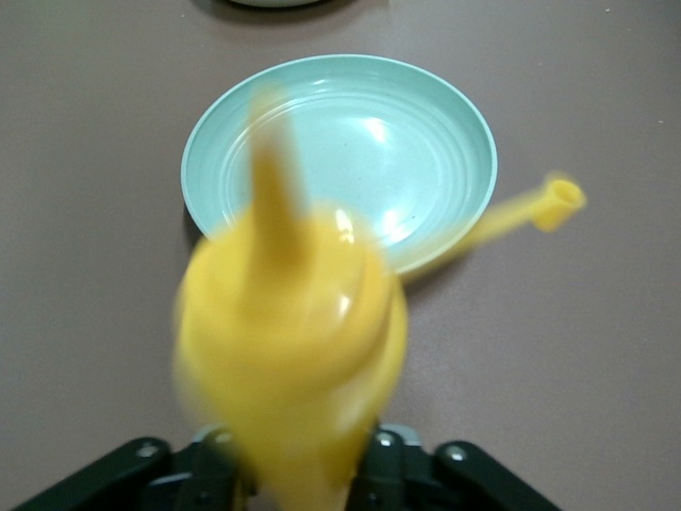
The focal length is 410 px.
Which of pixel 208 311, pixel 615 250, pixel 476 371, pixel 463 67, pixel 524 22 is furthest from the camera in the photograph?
pixel 524 22

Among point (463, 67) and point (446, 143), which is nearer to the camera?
point (446, 143)

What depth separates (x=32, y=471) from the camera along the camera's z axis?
0.638 ft

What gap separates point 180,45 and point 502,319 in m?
0.365

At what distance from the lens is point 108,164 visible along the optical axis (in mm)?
300

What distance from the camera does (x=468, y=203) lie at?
246 millimetres

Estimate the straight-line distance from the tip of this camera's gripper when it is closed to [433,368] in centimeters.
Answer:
7.5

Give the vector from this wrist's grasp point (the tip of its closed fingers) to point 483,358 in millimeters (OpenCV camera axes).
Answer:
(84, -7, 51)

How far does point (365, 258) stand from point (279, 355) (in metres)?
0.056

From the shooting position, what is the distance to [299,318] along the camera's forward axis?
0.141 metres

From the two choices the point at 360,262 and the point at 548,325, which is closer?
the point at 360,262

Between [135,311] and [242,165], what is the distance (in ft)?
0.383

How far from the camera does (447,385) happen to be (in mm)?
208

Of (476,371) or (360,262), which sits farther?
(476,371)

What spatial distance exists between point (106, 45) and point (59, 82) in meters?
0.060

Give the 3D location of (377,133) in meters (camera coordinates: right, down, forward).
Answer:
(0.024, -0.090, 0.298)

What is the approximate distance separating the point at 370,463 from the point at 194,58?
14.80 inches

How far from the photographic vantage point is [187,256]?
25.6cm

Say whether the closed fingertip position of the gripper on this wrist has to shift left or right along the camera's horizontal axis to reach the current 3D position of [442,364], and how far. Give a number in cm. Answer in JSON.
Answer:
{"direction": "right", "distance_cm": 6.2}

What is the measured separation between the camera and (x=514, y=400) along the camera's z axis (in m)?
0.203

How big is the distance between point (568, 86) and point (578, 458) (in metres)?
0.277

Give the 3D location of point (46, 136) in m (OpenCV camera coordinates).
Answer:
(-0.233, -0.094, 0.319)

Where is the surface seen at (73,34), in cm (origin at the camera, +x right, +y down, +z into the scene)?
(-26.0, -21.5, 39.3)

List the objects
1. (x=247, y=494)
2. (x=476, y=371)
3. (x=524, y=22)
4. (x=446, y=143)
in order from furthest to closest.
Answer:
(x=524, y=22) → (x=446, y=143) → (x=476, y=371) → (x=247, y=494)

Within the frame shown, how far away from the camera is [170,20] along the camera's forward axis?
0.400 metres

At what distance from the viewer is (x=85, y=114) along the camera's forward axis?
331 mm

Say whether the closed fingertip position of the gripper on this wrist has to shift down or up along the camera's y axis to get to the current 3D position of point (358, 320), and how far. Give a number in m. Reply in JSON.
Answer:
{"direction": "up", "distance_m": 0.037}
